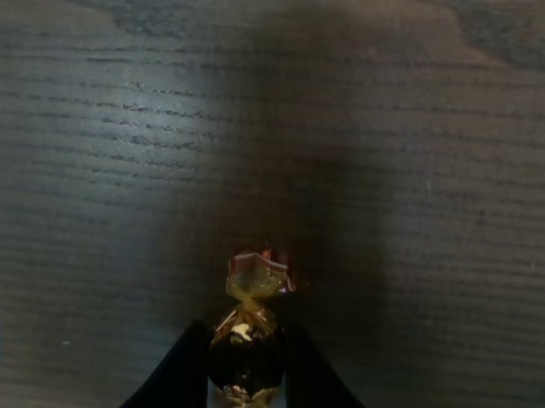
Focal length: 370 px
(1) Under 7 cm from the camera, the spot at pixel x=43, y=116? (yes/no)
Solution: no
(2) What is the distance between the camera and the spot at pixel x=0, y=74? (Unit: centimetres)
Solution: approx. 9.1 cm
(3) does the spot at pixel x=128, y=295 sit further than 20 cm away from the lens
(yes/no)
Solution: no
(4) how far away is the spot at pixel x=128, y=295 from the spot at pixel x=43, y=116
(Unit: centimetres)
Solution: approx. 5.3 cm
